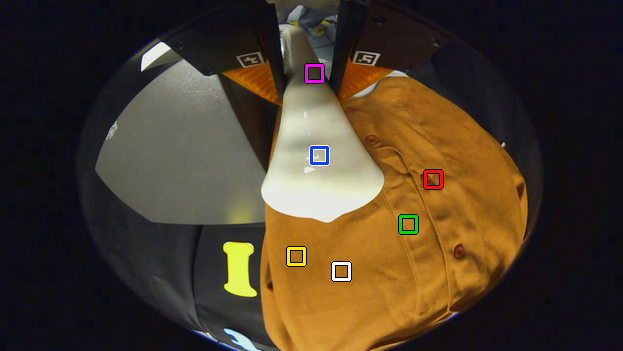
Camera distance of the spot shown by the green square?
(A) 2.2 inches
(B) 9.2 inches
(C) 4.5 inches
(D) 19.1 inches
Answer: C
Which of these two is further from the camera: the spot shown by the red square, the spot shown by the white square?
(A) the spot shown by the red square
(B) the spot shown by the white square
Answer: A
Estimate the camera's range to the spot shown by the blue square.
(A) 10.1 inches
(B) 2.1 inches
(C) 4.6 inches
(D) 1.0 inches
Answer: C
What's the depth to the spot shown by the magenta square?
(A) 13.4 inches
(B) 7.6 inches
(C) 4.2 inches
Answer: C
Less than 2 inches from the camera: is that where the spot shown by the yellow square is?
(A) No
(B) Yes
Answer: A
